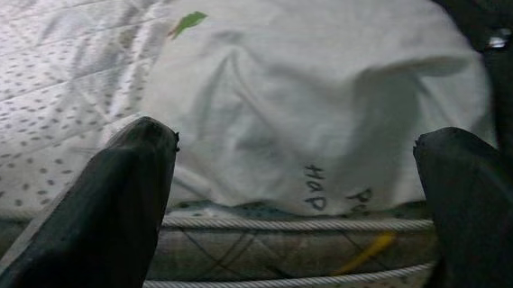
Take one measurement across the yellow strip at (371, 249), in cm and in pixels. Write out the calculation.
True size ~ 7.2 cm
Opposite edges: (340, 275), (393, 233)
Size in pixels = sqrt((393 - 340)**2 + (275 - 233)**2) = 68 px
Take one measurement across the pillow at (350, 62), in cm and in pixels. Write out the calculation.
True size ~ 30.0 cm
Opposite edges: (156, 62), (480, 62)
Size in pixels = 480 - 156 = 324 px
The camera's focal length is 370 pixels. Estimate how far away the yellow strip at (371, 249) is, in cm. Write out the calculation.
Distance = focal length * true size / size in pixels = 370 * 7.2 / 68 = 39.2 cm
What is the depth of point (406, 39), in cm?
30.5
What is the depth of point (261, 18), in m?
0.348
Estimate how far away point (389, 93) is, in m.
0.297
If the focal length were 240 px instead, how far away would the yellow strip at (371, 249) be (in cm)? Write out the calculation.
Distance = focal length * true size / size in pixels = 240 * 7.2 / 68 = 25.4 cm
